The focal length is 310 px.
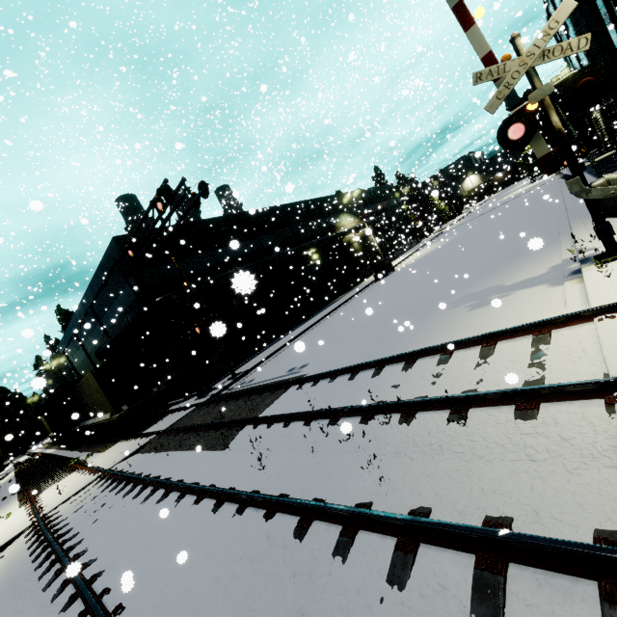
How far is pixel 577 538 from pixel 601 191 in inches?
272

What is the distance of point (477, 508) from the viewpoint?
9.82 ft

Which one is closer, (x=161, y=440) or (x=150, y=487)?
(x=150, y=487)

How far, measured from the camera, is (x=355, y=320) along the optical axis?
16891 mm

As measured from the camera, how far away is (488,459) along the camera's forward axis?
11.7ft

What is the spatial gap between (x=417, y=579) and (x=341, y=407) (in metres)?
3.68

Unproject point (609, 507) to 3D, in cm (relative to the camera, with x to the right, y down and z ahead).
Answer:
(240, 159, 246)

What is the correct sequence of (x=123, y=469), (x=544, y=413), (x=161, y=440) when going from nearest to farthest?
(x=544, y=413), (x=123, y=469), (x=161, y=440)

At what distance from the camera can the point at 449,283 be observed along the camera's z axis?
44.7 feet

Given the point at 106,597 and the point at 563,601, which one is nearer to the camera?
the point at 563,601

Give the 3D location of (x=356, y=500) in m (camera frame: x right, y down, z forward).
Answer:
(0.60, 2.43, 3.90)

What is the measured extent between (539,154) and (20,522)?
2011cm

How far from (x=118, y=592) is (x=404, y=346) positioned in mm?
7837

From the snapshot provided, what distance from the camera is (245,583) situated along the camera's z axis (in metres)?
3.62

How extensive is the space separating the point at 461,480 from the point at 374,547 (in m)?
1.18

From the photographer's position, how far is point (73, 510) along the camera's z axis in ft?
32.2

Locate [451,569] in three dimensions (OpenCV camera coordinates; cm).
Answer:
(121, 220, 260)

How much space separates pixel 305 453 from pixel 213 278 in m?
17.4

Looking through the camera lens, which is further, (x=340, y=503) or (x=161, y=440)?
(x=161, y=440)

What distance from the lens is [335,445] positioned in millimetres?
5613

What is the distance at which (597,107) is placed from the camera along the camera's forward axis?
22109 mm

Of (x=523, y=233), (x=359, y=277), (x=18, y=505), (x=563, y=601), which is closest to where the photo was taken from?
(x=563, y=601)

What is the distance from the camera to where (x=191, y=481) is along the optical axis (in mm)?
7184
